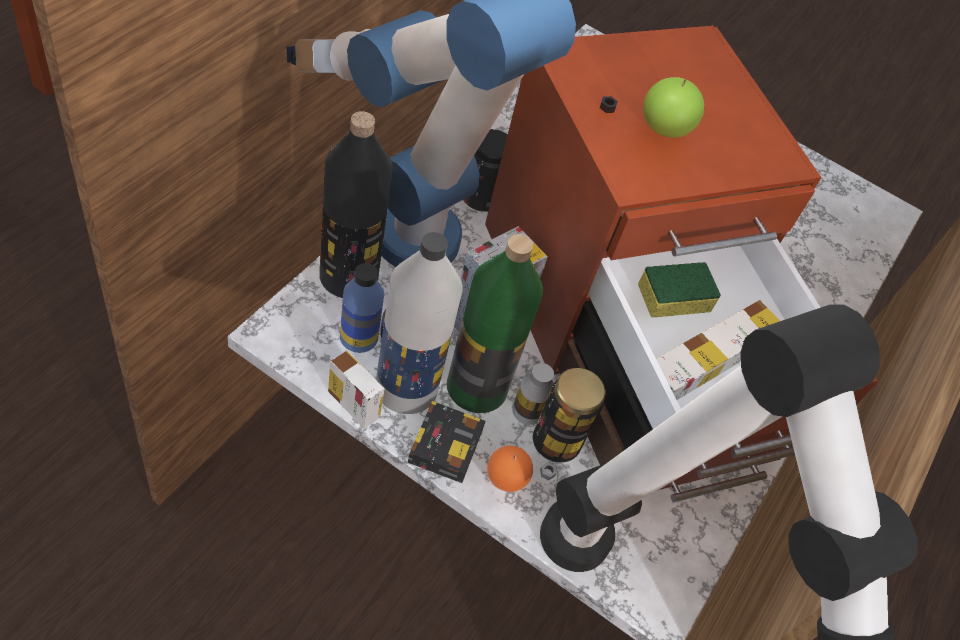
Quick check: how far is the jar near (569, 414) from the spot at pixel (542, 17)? 0.48 meters.
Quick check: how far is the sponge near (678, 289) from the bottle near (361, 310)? 0.42 meters.
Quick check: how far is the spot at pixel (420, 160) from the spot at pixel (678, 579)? 0.65 meters.
